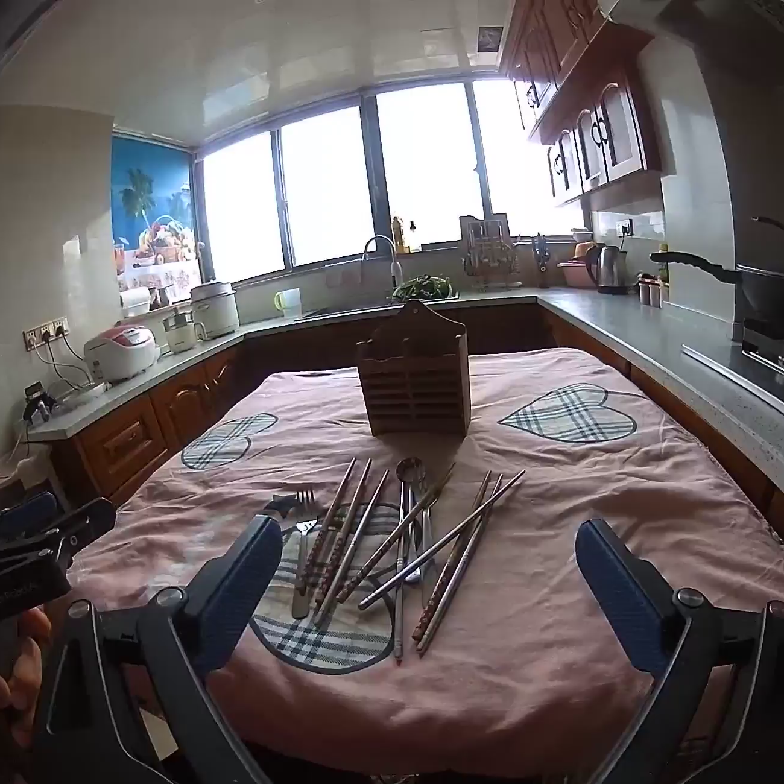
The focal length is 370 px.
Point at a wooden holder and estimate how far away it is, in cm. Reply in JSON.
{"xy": [413, 366], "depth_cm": 49.4}
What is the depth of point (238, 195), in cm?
207.5
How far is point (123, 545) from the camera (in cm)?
32.4
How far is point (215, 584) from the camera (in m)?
0.071
